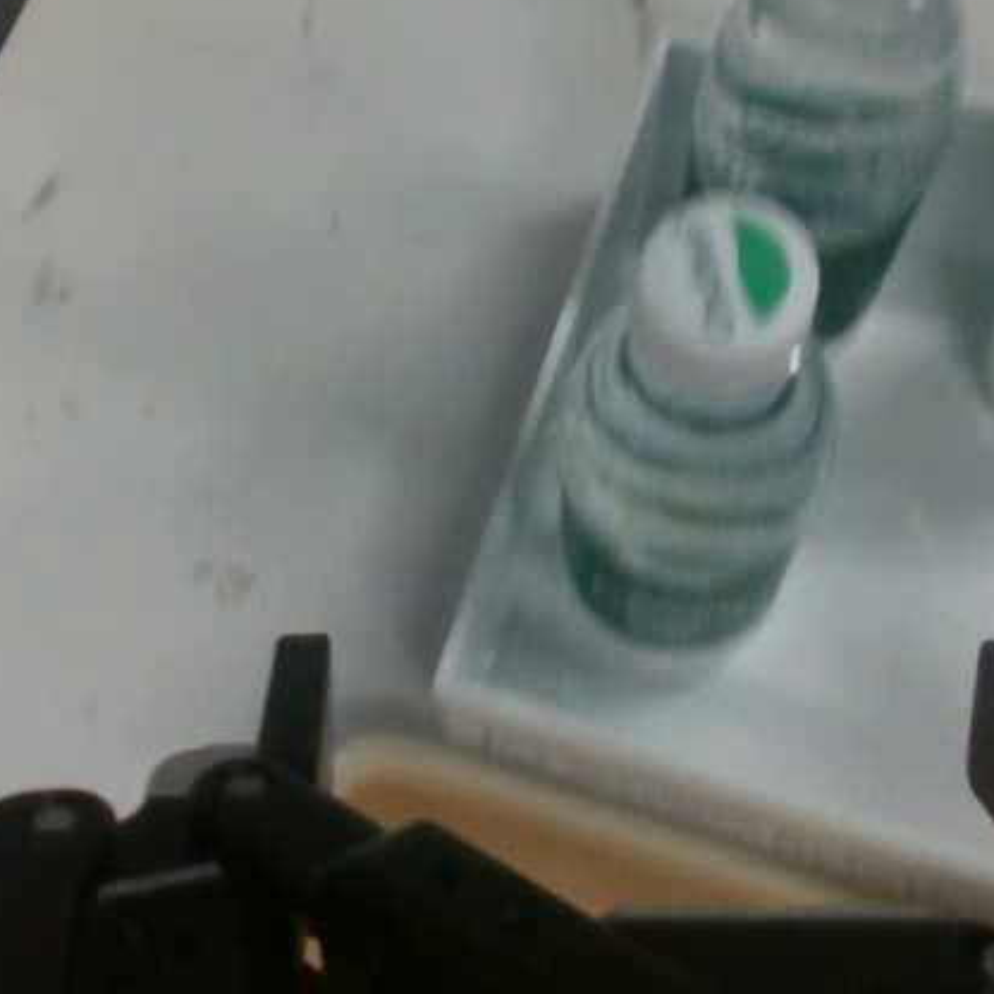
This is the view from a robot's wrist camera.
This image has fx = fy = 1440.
Q1. Taking image rows numbered from the bottom, is the row of the white Cestbon cap at (725, 295) minus the row of the bottle at (830, 84) negative or positive?
A1. negative

Q2. Going from the top of the image toward the bottom, which do you get to later: the bottle at (830, 84) or the white Cestbon cap at (725, 295)?
A2. the white Cestbon cap

Q3. If the bottle at (830, 84) were slid straight up to the top edge of the photo, would it still be in the left half?
A3. no

